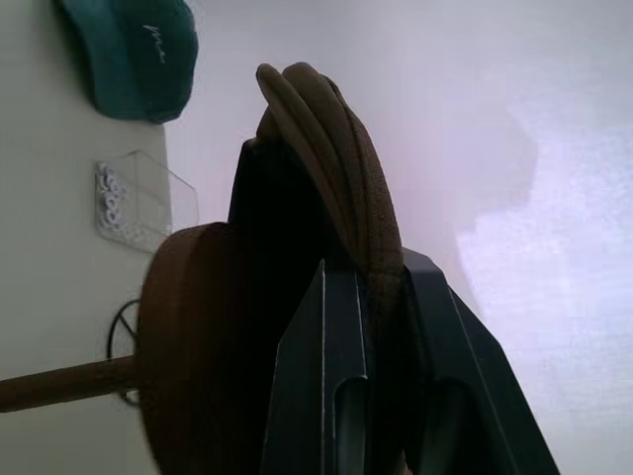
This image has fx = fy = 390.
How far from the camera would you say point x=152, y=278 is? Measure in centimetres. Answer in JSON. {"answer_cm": 10.3}
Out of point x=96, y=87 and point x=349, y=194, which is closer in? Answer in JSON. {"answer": "point x=349, y=194"}
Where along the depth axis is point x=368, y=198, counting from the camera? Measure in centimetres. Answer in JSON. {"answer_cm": 7.8}
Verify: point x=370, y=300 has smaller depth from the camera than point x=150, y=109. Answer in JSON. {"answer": true}
